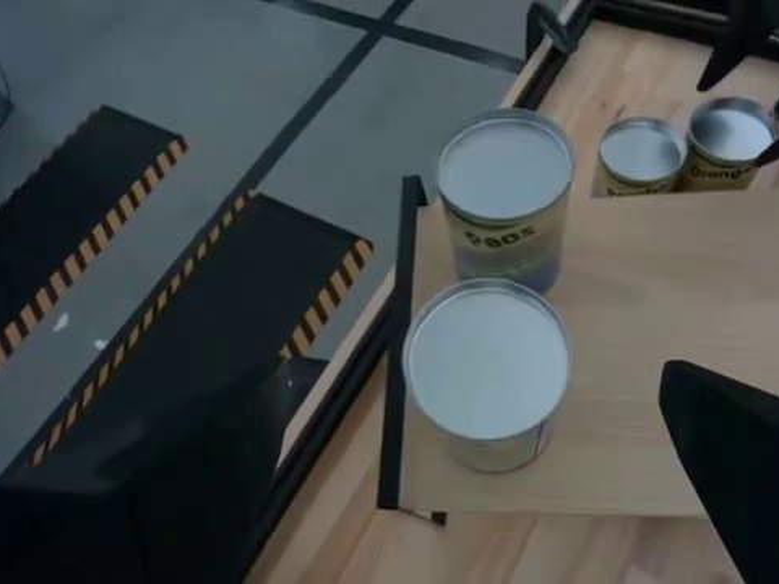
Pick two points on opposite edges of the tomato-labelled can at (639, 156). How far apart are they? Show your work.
Actual size ~ 6.7 cm
Endpoints: (599, 156), (685, 156)
Size in the image = 685 - 599 = 86 px
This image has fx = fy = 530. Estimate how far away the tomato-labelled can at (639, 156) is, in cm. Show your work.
Distance from the camera = focal length * actual size / size in the image = 530 * 6.7 / 86 = 41.3 cm
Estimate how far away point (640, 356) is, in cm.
30.1
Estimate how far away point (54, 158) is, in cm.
189.4
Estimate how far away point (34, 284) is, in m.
1.644
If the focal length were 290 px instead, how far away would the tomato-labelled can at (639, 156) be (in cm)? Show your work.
Distance from the camera = focal length * actual size / size in the image = 290 * 6.7 / 86 = 22.6 cm
